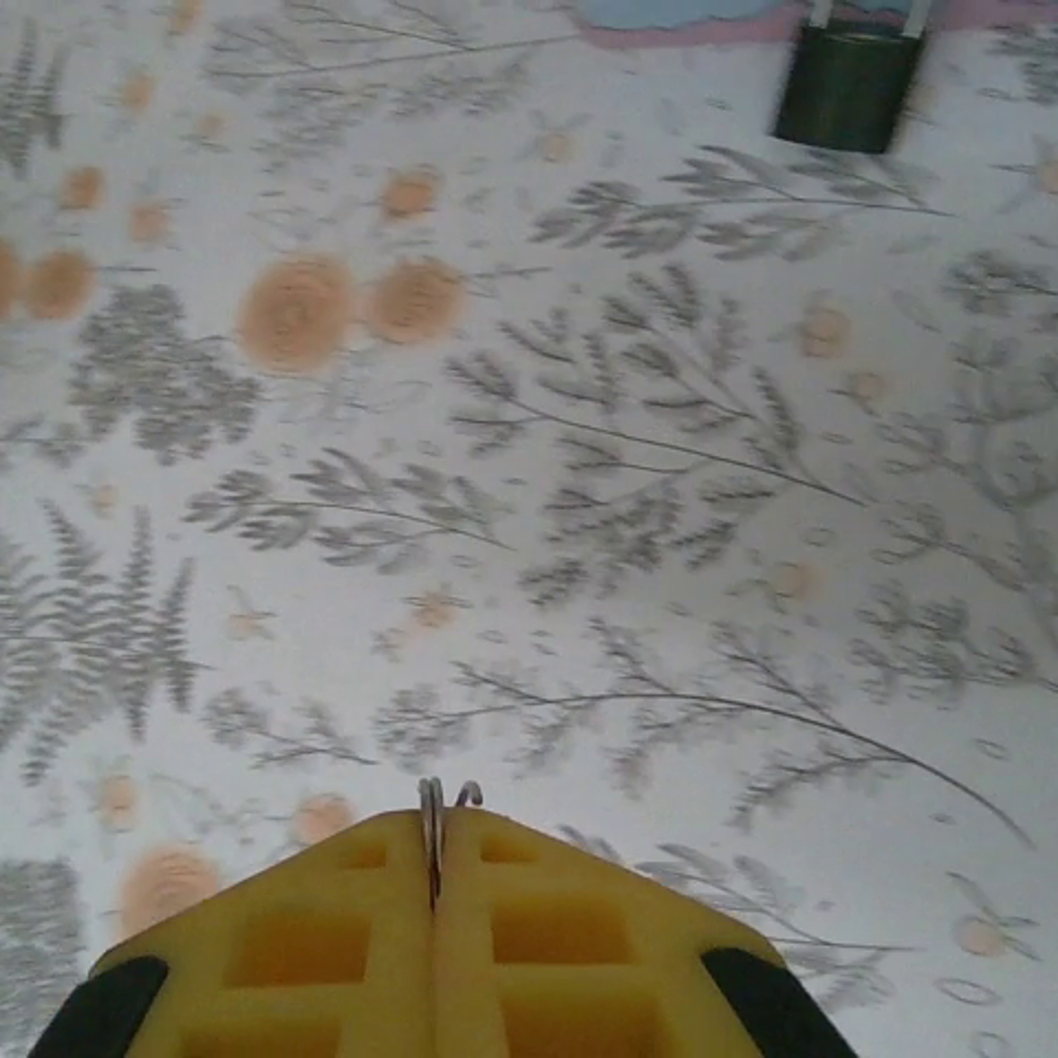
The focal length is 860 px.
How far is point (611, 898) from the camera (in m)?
0.071
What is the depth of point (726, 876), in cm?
21.3
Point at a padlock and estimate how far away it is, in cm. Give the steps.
Position in the image: (849, 84)
Opposite edges: (791, 53), (910, 84)
Span in the image = √((910 - 791)² + (84 - 53)²) = 123 px
Real span ≈ 3.1 cm
Distance = focal length × real span / span in the image = 860 × 3.1 / 123 = 21.7 cm
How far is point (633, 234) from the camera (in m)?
0.253
